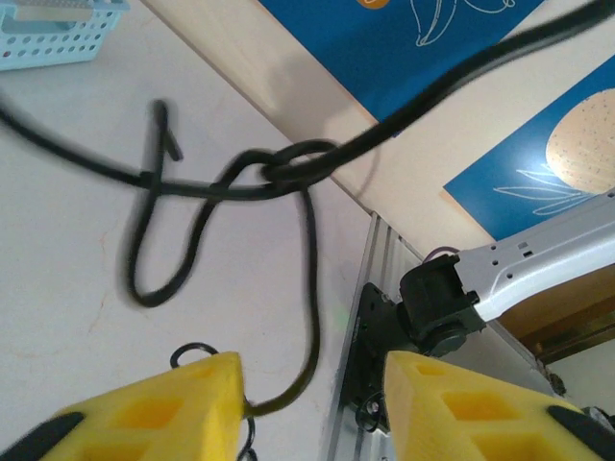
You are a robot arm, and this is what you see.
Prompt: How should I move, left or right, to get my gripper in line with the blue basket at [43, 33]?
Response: Left

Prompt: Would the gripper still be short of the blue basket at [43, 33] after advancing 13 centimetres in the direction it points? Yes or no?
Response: Yes

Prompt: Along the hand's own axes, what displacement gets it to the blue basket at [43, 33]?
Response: 24.6 centimetres left, 8.6 centimetres up and 31.6 centimetres forward

